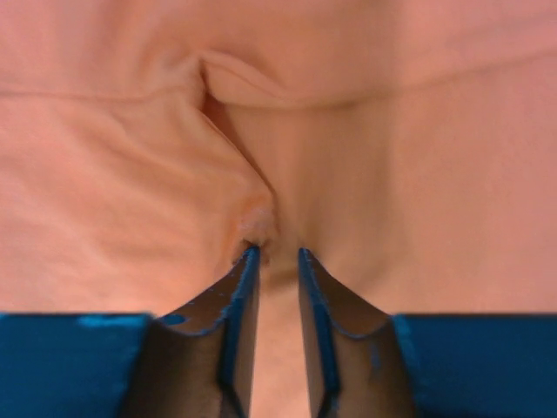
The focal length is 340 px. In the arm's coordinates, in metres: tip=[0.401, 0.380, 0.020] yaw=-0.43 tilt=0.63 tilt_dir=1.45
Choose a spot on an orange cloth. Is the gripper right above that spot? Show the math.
Orange cloth: pixel (378, 135)
Where the gripper would land: (279, 254)
Error right in the image ~ 0.039 m
Error up in the image ~ 0.051 m
Image right, in the arm's axes = (cos(yaw), sin(yaw)) = (cos(-0.43), sin(-0.43)) = (0.909, -0.417)
Image up, in the arm's axes = (-sin(yaw), cos(yaw)) = (0.417, 0.909)
Move = error right * image right + error up * image up = 0.039 * (0.909, -0.417) + 0.051 * (0.417, 0.909) = (0.057, 0.030) m
New position = tip + move = (0.401, 0.380) + (0.057, 0.030) = (0.458, 0.410) m
Distance to move = sqrt(0.057**2 + 0.030**2) = 0.064 m
Lined up (within 0.02 m)? 0.064 >= 0.02, so no
